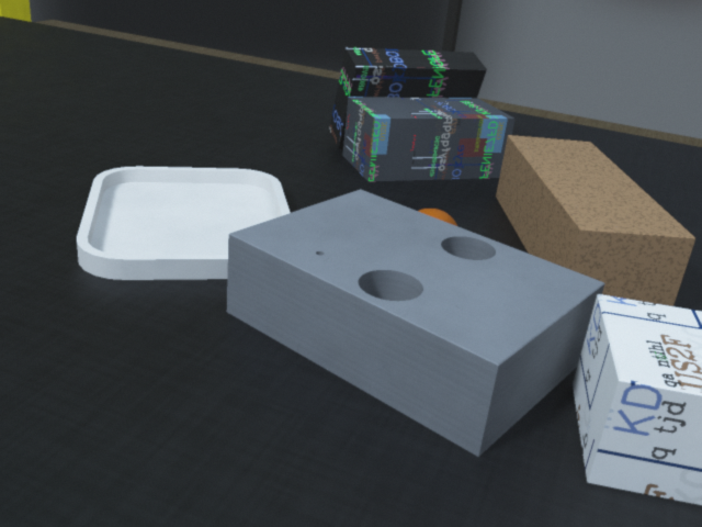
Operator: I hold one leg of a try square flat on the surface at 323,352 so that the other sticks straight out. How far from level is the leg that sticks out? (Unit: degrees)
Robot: Approximately 0 deg.
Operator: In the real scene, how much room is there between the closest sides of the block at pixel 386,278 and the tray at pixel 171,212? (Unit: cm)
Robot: Approximately 1.3 cm.
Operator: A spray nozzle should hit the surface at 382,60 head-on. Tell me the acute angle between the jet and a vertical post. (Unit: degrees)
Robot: Approximately 18 deg.
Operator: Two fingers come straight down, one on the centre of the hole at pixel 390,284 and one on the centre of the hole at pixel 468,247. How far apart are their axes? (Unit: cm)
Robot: Approximately 6.9 cm.
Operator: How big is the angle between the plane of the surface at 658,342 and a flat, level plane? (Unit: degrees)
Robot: Approximately 0 deg.
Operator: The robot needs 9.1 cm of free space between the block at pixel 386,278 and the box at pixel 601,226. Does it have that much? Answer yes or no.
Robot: No.
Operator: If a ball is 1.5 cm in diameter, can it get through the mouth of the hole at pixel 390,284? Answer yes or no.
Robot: Yes.
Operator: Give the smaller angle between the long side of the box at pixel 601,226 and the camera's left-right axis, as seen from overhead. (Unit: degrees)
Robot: Approximately 88 deg.
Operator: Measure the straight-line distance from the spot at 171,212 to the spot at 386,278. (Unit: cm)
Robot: Approximately 21.6 cm.
